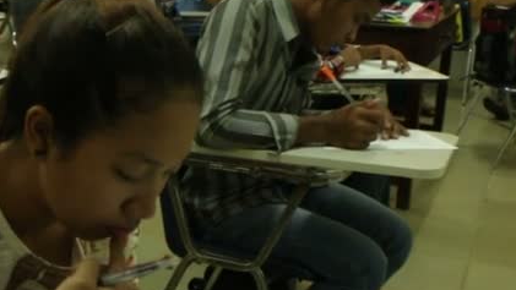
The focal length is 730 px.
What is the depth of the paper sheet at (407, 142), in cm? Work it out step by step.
Edges: (368, 147), (456, 147)
Real span ≈ 18.9 cm
Span in pixels = 456 − 368 = 88 px
Depth = focal length × real span / span in pixels = 730 × 18.9 / 88 = 156.8 cm
